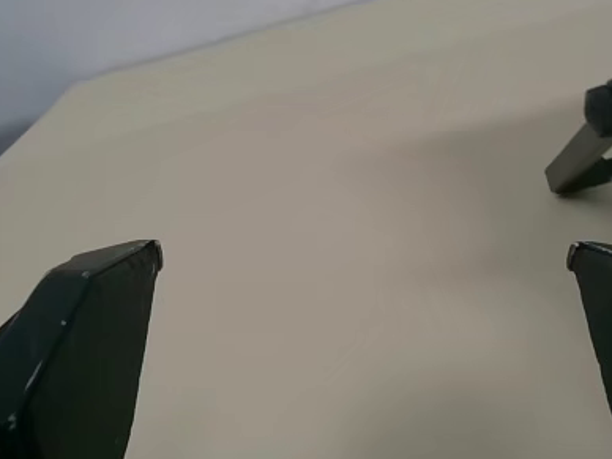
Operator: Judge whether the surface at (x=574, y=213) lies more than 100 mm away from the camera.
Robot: Yes
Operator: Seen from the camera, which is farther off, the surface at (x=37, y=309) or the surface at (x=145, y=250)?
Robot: The surface at (x=145, y=250)
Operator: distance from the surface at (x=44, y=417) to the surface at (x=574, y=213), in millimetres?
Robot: Roughly 232 mm
